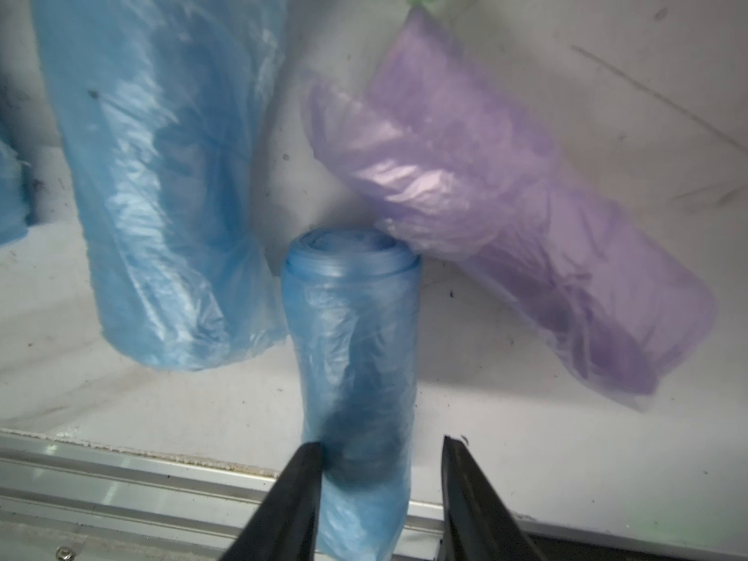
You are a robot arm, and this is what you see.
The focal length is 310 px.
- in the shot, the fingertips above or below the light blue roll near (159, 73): below
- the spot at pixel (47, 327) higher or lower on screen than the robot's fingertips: higher
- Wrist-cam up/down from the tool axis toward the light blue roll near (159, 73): up
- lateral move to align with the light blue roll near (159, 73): left by 44 mm
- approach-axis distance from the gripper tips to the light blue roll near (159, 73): 10 mm
